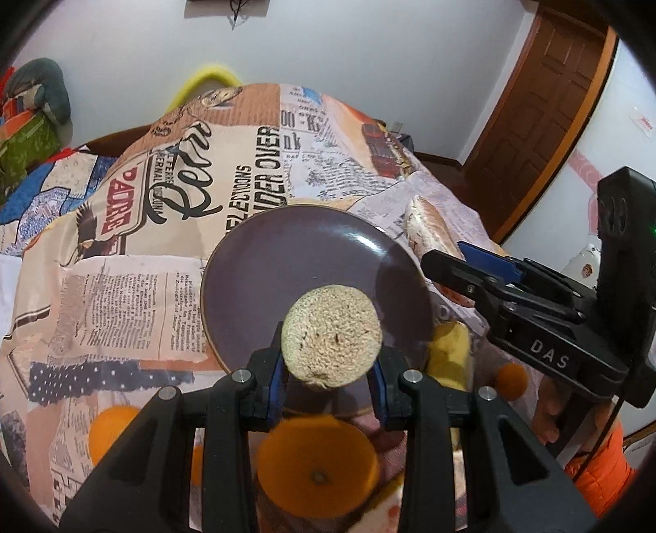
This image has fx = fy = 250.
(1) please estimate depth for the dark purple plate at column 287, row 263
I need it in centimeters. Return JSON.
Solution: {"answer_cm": 21.6}
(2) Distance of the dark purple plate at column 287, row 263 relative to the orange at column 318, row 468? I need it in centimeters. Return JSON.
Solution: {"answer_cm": 16.2}
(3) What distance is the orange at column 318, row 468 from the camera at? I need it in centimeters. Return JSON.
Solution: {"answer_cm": 9.1}
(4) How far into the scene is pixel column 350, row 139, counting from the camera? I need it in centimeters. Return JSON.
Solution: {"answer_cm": 46.9}
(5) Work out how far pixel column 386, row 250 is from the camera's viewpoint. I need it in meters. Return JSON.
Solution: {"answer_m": 0.244}
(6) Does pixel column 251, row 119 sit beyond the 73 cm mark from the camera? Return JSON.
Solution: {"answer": false}
